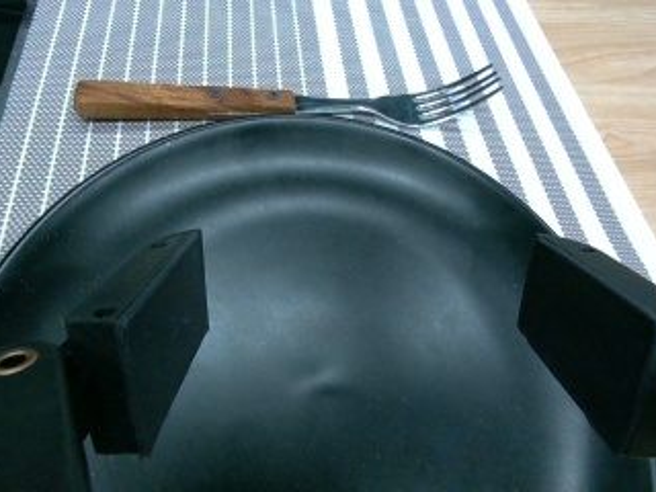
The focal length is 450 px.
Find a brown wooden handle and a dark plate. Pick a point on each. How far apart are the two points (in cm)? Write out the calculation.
Brown wooden handle: pixel (107, 99), depth ≈ 19.6 cm
Dark plate: pixel (370, 384), depth ≈ 15.7 cm
Gap across the image ≈ 16.0 cm
Depth gap = 19.6 - 15.7 = 3.9 cm
Total distance = sqrt(gap across the image^2 + depth gap^2) = sqrt(16.0^2 + 3.9^2) = 16.5 cm
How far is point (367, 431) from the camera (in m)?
0.15
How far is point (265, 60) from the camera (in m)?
0.24
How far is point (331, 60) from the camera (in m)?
0.25
